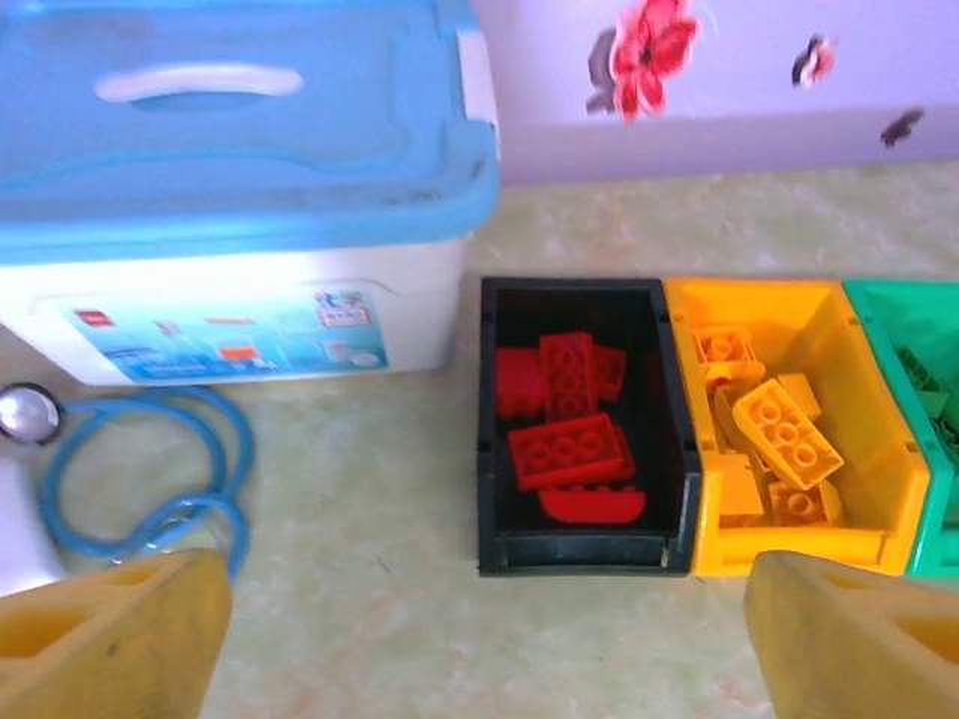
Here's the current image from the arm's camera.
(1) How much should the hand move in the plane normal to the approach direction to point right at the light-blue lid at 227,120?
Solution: left by 14.3 cm, then up by 3.1 cm
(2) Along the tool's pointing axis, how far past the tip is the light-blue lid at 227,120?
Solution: 26.9 cm
